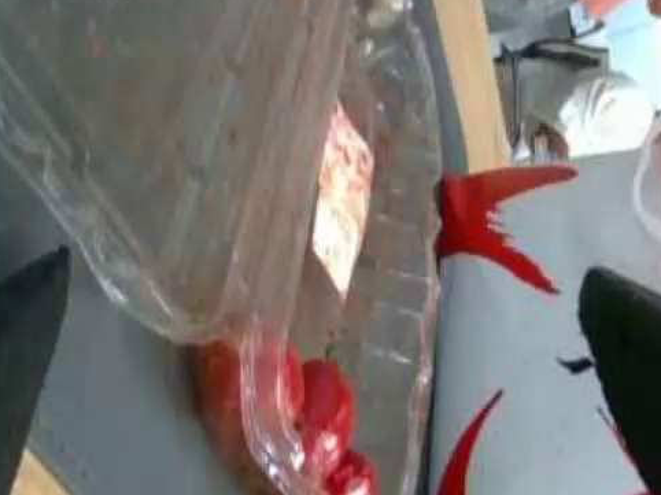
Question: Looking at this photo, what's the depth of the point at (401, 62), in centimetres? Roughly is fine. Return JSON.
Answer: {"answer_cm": 31}

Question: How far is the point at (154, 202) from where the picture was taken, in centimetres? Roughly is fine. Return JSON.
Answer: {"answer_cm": 16}

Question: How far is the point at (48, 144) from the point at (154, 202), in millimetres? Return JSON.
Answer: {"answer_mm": 33}

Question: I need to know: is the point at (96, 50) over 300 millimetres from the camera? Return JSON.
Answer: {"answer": false}

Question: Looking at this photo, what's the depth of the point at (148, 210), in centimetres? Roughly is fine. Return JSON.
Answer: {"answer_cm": 15}

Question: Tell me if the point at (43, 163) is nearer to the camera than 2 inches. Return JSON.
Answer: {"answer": false}

